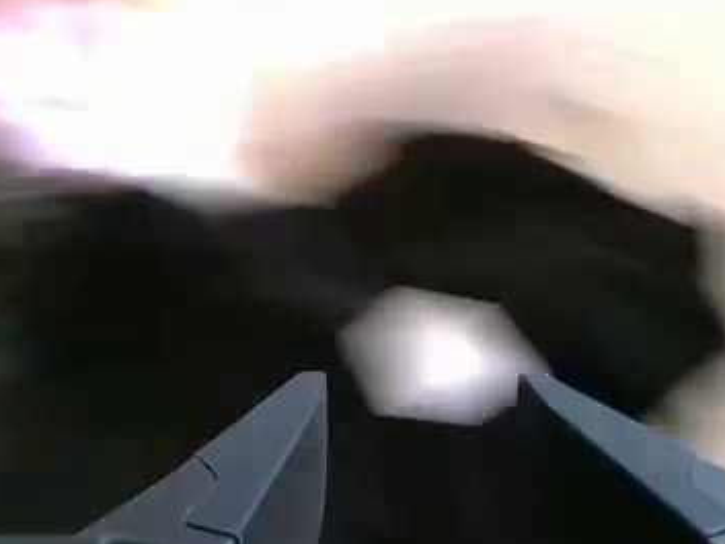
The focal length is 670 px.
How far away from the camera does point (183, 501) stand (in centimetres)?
6.4

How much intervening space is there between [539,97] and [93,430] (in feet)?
1.222

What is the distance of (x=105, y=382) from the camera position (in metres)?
0.320

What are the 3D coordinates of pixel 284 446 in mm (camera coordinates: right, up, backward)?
(-9, -20, -76)

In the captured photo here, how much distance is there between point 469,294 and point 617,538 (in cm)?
30.4

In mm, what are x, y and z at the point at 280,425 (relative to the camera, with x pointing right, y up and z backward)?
(-10, -19, -83)

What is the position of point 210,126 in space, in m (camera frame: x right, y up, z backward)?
(-0.110, 0.106, -0.486)

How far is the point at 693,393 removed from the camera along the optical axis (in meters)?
0.362

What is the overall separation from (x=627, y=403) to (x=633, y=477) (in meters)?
0.308

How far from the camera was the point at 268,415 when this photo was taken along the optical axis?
0.085 metres

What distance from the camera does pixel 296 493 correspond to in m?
0.080

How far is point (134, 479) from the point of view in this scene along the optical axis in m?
0.301

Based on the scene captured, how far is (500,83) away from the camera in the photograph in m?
0.497

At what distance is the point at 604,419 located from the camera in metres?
0.085

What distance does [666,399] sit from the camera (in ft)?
1.176

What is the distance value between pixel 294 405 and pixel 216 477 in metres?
0.022
